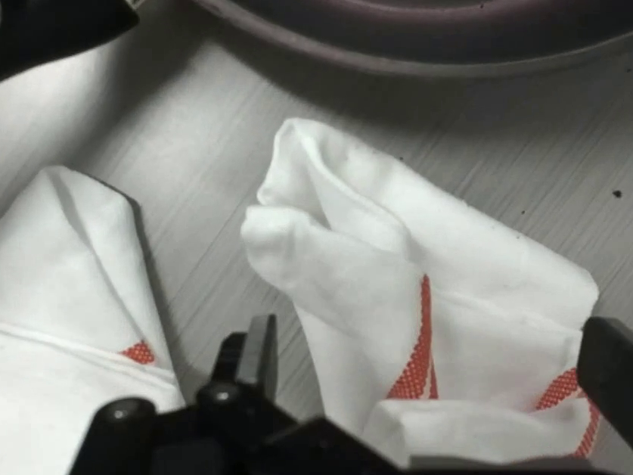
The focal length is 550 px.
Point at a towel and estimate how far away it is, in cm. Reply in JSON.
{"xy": [444, 307], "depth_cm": 20.9}
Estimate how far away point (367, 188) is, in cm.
20.4
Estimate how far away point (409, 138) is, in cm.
23.3
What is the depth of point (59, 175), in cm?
21.8
